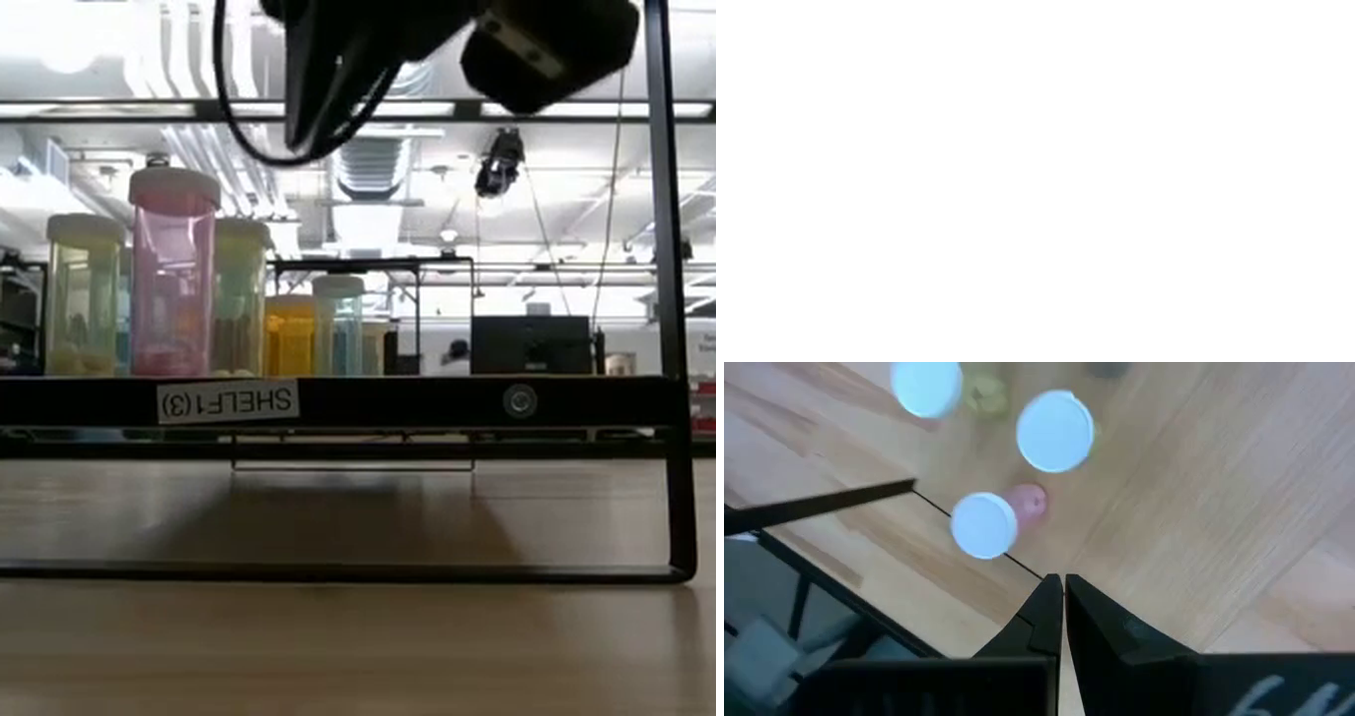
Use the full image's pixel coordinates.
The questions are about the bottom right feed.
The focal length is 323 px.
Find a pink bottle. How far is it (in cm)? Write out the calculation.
Location: (986, 524)
Endpoints: (978, 493), (1017, 534)
Size in the image = sqrt((1017 - 978)**2 + (534 - 493)**2) = 57 px
Real size ~ 2.2 cm
Depth = focal length * real size / size in the image = 323 * 2.2 / 57 = 12.5 cm
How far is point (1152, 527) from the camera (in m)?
0.168
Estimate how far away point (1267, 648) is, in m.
0.212
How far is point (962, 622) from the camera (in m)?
0.280
